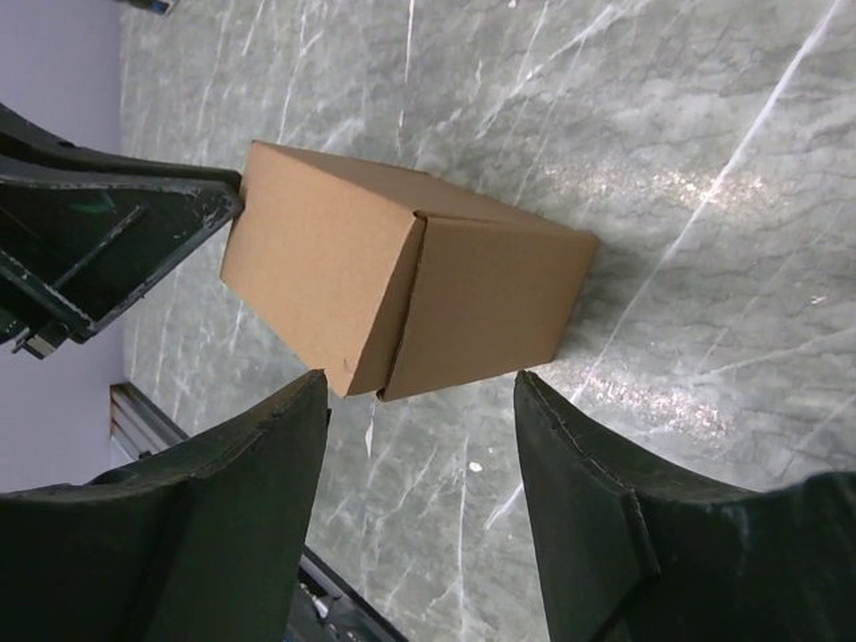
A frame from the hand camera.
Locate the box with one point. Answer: (401, 281)
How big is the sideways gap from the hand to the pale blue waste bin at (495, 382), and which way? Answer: No pale blue waste bin in view
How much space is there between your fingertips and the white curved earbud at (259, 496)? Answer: Can't see any white curved earbud
